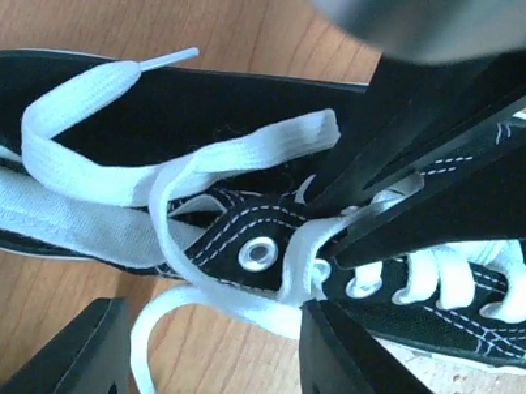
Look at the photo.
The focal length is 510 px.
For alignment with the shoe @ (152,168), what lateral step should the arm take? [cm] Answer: It's 1.4cm to the left.
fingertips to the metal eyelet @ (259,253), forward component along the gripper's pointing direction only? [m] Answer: About 0.030m.
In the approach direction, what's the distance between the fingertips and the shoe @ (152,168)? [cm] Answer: Around 3.1cm to go.
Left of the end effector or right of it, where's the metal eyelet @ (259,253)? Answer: It's right for the metal eyelet @ (259,253).
